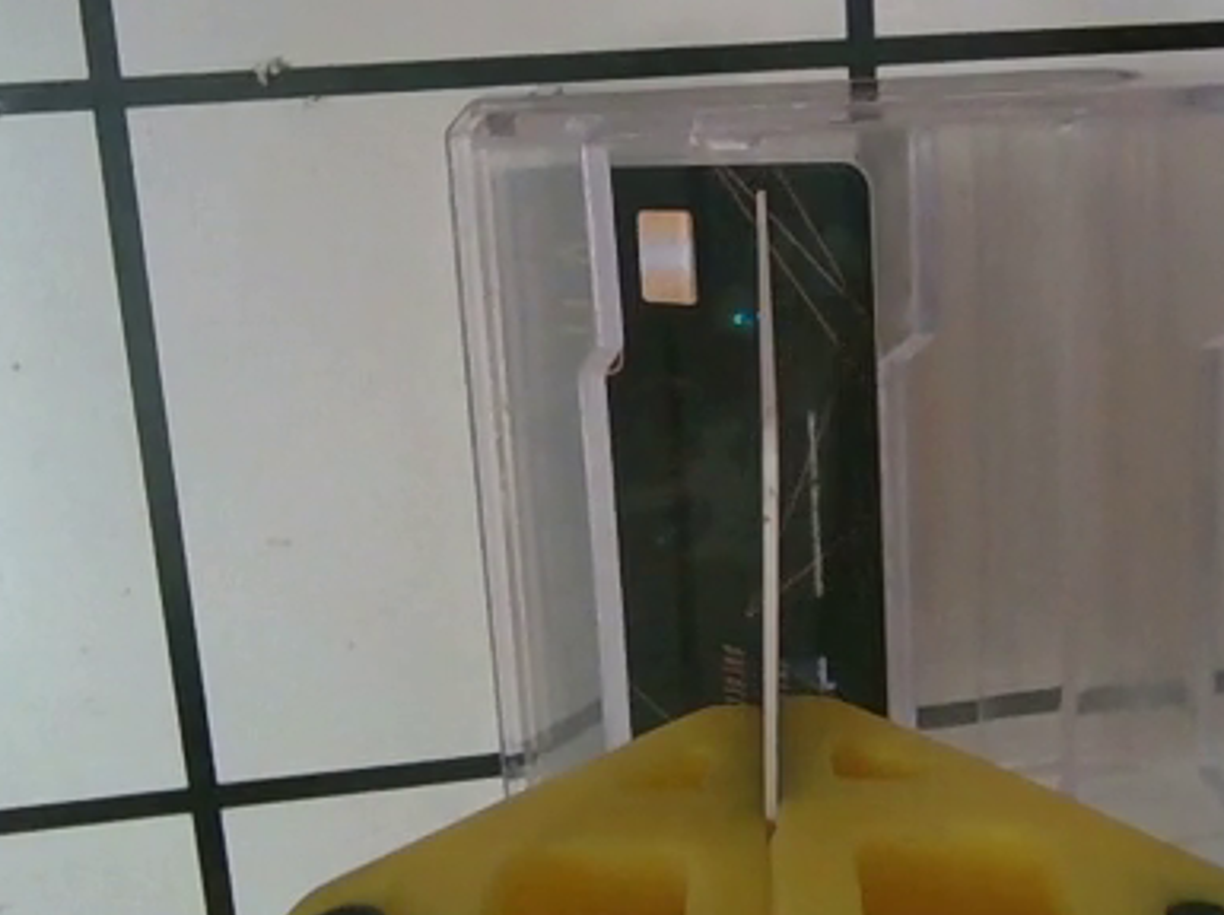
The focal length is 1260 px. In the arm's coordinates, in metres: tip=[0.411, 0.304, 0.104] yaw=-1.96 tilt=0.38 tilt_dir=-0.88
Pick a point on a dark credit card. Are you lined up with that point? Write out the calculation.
Dark credit card: pixel (688, 382)
Where the gripper would land: (674, 540)
Error right in the picture ~ 0.002 m
Error up in the picture ~ 0.018 m
Picture right, in the arm's axes = (cos(yaw), sin(yaw)) = (cos(-1.96), sin(-1.96)) = (-0.379, -0.925)
Picture up, in the arm's axes = (-sin(yaw), cos(yaw)) = (0.925, -0.379)
Move = error right * picture right + error up * picture up = 0.002 * (-0.379, -0.925) + 0.018 * (0.925, -0.379) = (0.016, -0.009) m
New position = tip + move = (0.411, 0.304) + (0.016, -0.009) = (0.427, 0.295) m
Distance to move = sqrt(0.016**2 + (-0.009)**2) = 0.018 m
Lined up (within 0.02 m)? 0.018 < 0.02, so yes
